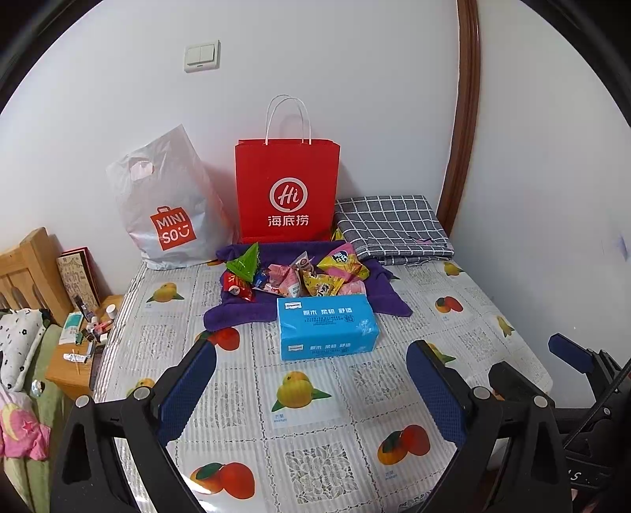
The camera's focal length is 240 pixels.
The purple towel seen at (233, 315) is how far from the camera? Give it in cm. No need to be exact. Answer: ~41 centimetres
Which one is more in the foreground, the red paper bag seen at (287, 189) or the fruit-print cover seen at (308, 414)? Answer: The fruit-print cover
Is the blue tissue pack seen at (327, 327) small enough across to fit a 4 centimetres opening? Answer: No
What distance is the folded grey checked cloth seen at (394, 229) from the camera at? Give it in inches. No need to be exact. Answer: ~26 inches
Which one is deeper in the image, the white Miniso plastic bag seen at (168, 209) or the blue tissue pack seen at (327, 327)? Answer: The white Miniso plastic bag
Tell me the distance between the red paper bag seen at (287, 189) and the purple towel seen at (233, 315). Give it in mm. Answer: ~293 millimetres
